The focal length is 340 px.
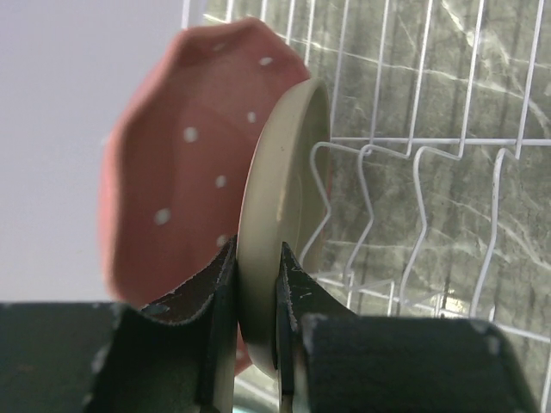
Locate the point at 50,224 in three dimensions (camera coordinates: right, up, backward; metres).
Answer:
(-0.194, -0.014, -0.290)

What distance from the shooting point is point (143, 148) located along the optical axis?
127mm

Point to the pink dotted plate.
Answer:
(181, 172)

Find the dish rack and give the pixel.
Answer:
(430, 140)

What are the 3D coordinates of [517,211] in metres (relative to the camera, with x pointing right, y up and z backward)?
(0.156, -0.002, -0.214)

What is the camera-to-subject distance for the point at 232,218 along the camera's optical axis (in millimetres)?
186

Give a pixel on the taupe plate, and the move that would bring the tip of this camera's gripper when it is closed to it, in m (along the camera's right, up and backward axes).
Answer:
(284, 172), offset (0.009, 0.028, 0.049)

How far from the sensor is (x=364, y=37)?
0.27 m

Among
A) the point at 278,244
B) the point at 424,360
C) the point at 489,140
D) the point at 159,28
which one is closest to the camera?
the point at 424,360

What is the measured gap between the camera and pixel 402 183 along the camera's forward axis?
25.2 cm

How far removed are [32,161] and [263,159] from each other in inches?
10.00

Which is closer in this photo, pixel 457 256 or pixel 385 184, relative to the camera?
pixel 457 256

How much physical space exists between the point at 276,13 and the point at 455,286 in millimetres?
279

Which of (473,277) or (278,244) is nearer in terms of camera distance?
(278,244)

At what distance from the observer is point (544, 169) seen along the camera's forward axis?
8.12 inches

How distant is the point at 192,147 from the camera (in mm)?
156

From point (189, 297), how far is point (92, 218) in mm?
278

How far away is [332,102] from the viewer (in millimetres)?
282

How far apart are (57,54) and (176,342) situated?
0.31 meters

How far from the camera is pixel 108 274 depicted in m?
0.12
